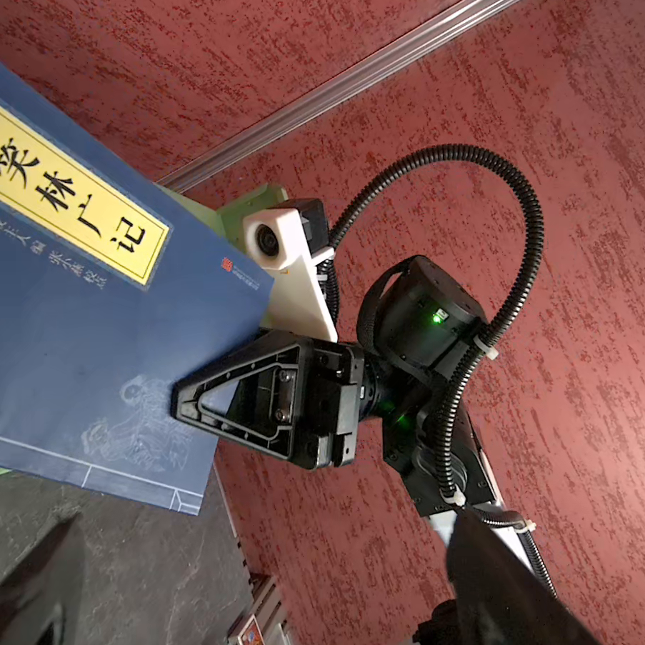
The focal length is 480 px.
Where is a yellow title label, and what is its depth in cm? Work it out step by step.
Location: (3, 158)
Opposite edges: (44, 227), (81, 165)
Apparent size = √((81 − 44)² + (227 − 165)²) = 72 px
True size ≈ 3.0 cm
Depth = focal length × true size ÷ apparent size = 480 × 3.0 ÷ 72 = 20.0 cm
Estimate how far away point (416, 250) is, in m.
0.83
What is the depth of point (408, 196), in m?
0.83
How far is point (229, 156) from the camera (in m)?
0.94
